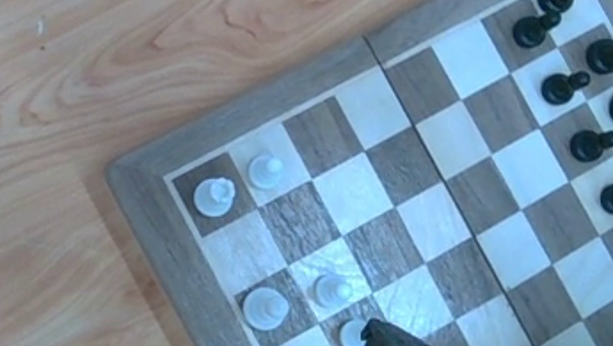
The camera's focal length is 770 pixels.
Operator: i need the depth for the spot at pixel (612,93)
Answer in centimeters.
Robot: About 43.0 cm
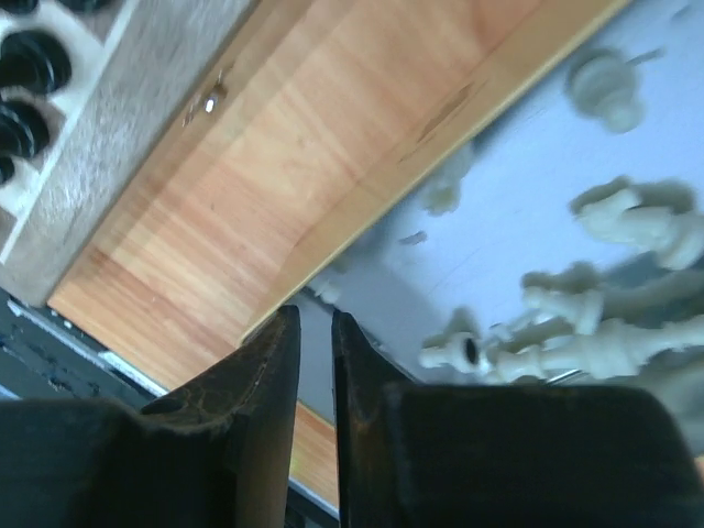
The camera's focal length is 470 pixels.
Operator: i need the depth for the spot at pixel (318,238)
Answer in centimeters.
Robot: About 17.0 cm
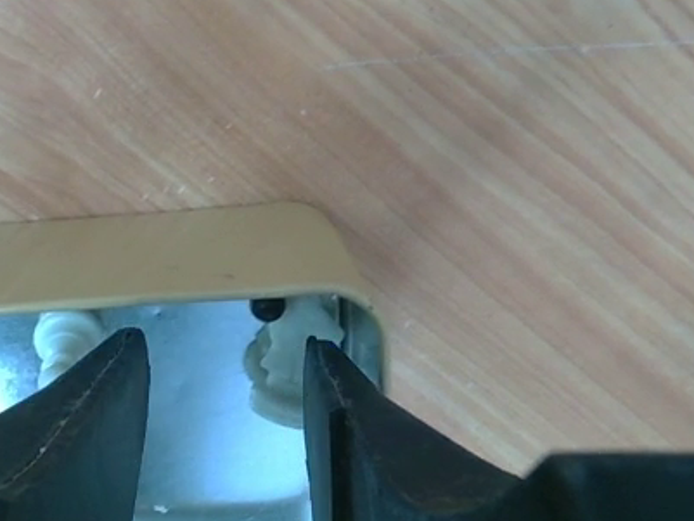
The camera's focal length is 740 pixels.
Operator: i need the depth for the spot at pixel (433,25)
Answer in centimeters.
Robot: About 16.2 cm
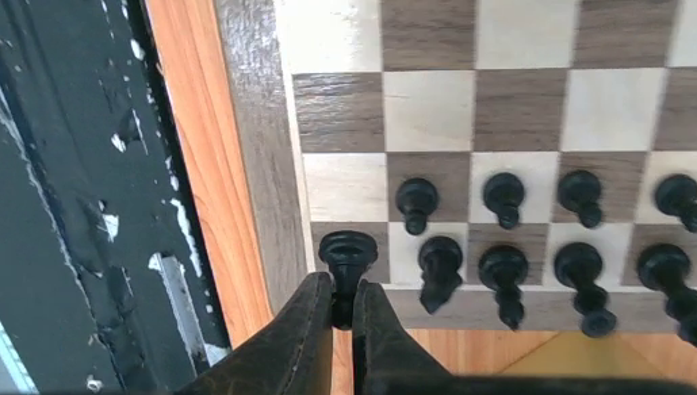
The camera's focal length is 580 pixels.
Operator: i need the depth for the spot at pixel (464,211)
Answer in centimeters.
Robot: About 21.9 cm
